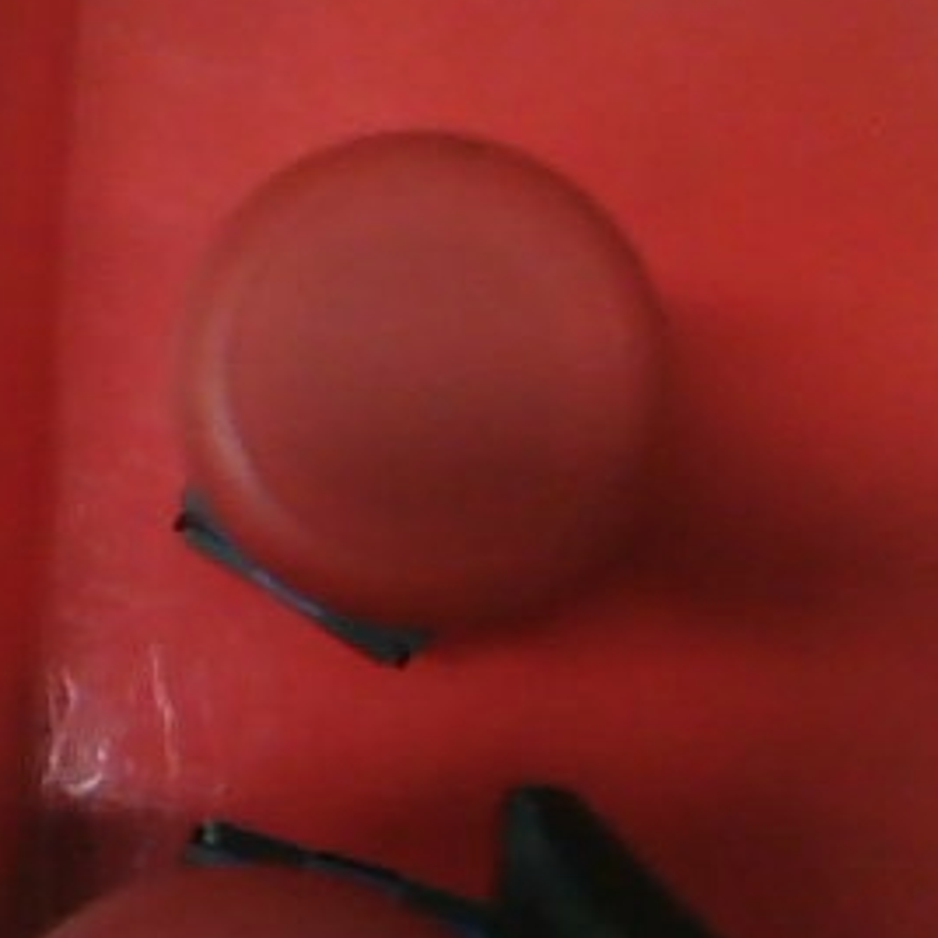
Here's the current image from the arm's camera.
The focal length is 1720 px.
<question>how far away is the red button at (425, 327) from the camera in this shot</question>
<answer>About 0.130 m.</answer>
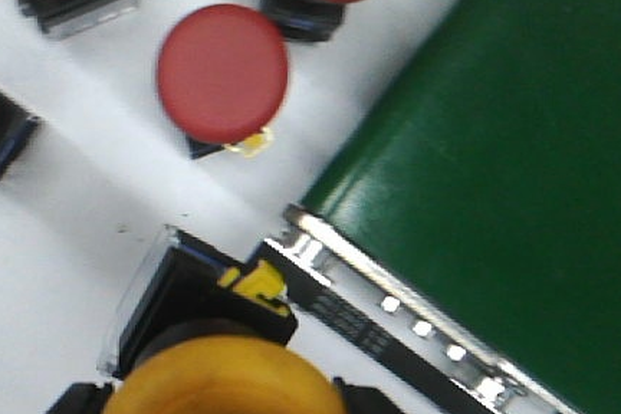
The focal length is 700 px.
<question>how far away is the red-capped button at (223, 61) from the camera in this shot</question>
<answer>About 0.198 m.</answer>
